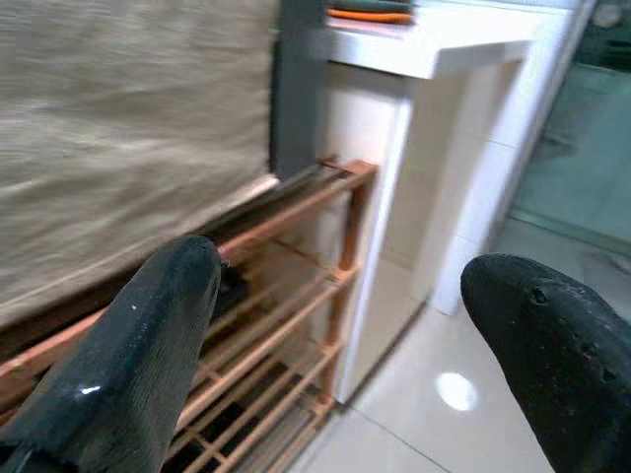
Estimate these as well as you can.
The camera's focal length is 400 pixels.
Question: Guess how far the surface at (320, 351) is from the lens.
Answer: Roughly 28 inches.

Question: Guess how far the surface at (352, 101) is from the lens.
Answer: Roughly 20 inches.

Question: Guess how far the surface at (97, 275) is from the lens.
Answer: Roughly 10 inches.

